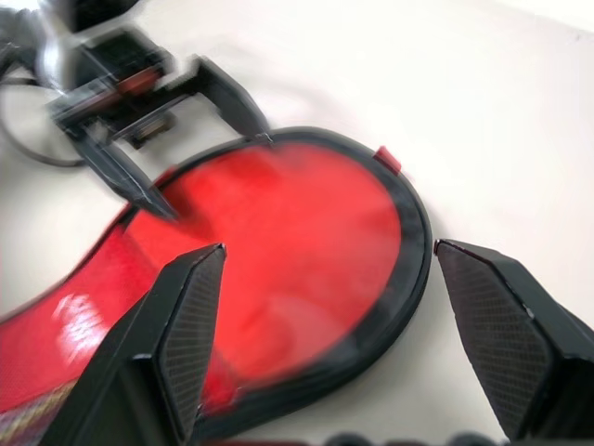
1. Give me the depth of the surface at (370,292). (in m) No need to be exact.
0.17 m.
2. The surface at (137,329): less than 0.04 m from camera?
No.
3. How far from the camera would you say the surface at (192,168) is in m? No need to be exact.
0.23 m.
